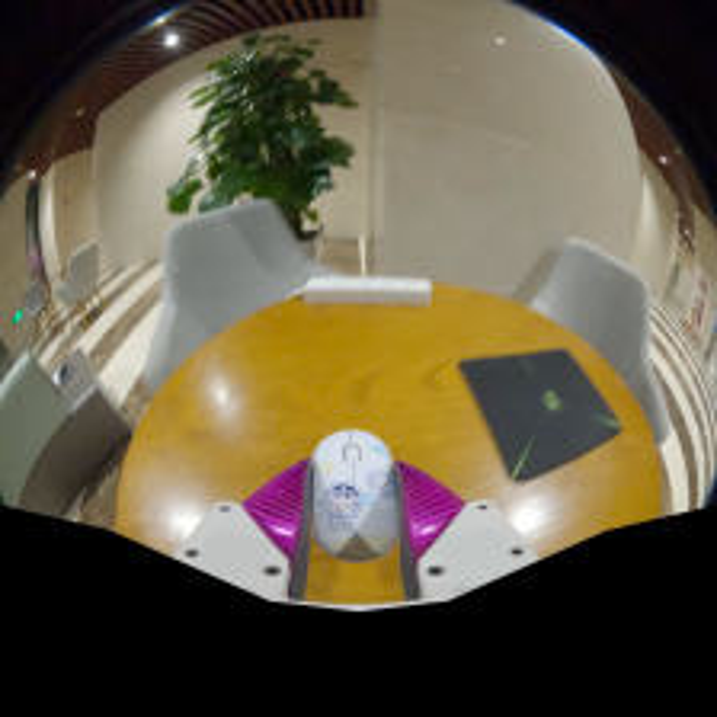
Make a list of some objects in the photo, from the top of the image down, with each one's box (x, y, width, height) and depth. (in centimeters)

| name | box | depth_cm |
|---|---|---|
| gray chair | [144, 198, 192, 193] | 93.6 |
| white rectangular box | [304, 275, 128, 29] | 51.7 |
| black mouse pad | [458, 349, 163, 131] | 31.4 |

